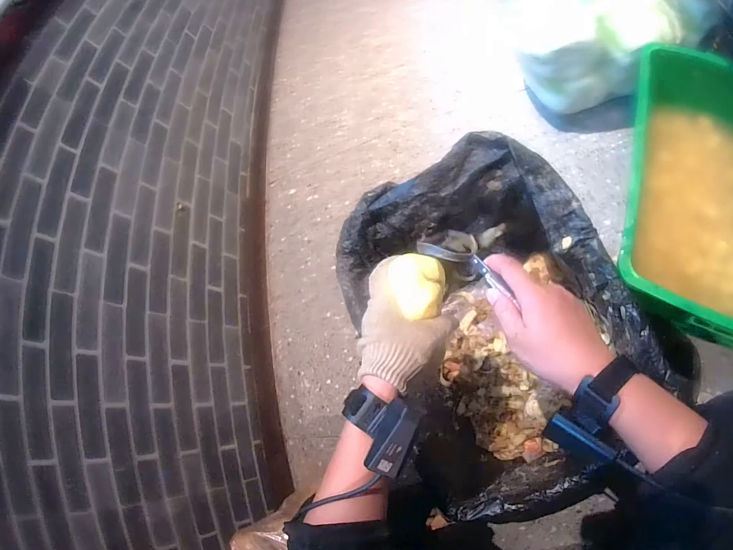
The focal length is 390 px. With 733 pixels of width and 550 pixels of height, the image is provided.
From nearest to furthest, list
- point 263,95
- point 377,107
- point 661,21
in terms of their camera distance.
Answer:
point 661,21 → point 377,107 → point 263,95

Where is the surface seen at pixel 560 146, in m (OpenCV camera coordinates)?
(0.471, -0.326, 0.846)

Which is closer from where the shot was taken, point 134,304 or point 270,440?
point 134,304

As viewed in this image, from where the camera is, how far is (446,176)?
22.63 inches

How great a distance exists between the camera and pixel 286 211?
1210 mm

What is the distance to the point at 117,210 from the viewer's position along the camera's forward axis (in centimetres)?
72.6

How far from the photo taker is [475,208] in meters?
0.621

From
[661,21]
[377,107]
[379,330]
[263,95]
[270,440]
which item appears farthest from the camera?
[263,95]

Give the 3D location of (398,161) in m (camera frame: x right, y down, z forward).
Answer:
(0.081, -0.313, 1.043)

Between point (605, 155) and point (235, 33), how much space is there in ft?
4.468

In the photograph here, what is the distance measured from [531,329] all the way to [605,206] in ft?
2.249

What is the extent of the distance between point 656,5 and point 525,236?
2.032ft

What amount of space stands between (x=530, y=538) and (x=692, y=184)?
848 millimetres

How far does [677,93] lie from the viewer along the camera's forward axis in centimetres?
55.5

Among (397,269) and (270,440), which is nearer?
(397,269)

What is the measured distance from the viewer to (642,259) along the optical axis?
0.614 meters

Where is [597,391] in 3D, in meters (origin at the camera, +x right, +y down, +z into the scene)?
(0.168, 0.088, 0.243)

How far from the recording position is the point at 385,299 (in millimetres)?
402

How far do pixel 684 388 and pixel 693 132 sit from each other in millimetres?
539

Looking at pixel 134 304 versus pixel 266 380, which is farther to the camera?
pixel 266 380

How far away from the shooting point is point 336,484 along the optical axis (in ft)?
1.057

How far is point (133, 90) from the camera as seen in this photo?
0.790 metres

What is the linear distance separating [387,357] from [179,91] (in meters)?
1.027
